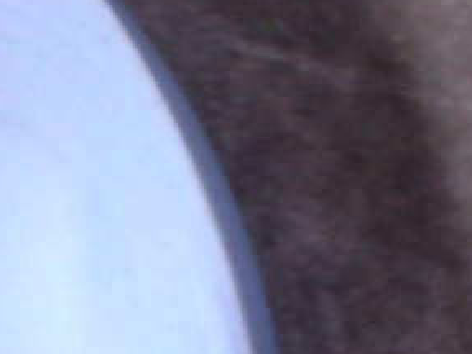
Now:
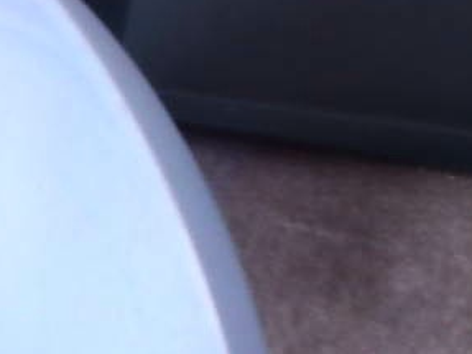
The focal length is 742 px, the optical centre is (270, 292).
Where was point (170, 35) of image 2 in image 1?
out of view
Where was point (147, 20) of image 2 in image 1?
out of view
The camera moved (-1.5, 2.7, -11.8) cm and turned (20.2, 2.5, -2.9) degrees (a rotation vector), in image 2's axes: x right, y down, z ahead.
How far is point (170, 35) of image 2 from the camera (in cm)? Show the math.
Match in image 1: out of view, so can't triangulate
Depth by eye ≈ 28.3 cm
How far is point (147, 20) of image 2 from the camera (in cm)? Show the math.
Match in image 1: out of view, so can't triangulate
Depth by eye ≈ 29.0 cm
